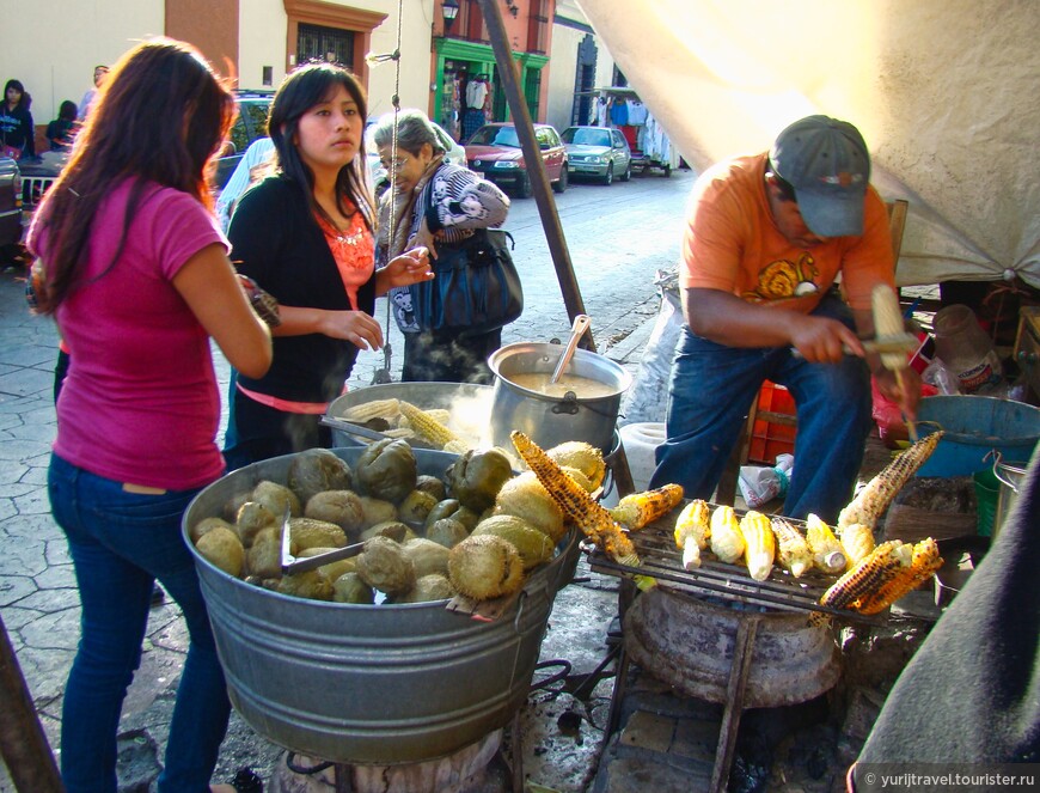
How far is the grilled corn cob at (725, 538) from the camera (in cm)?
245.1
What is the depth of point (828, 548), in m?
2.447
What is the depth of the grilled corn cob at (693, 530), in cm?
250.8
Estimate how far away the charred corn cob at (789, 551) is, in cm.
243.2
